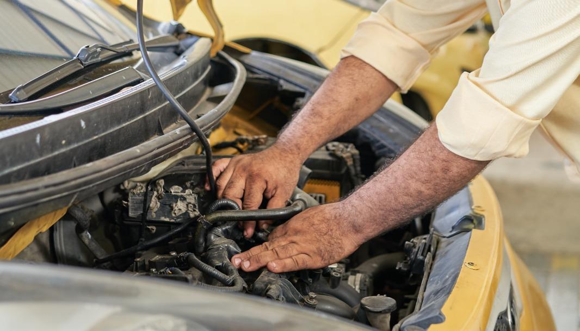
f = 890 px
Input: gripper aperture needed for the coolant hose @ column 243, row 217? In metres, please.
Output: 0.025 metres
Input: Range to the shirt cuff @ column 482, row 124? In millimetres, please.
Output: 1284 millimetres
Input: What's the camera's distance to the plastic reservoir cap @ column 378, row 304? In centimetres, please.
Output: 120.4 centimetres
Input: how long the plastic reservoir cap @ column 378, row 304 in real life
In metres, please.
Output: 0.048 metres
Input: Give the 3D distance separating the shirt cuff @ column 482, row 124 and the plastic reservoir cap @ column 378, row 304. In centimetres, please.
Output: 30.3 centimetres
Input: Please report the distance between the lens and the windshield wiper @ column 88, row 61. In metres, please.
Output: 1.360 metres
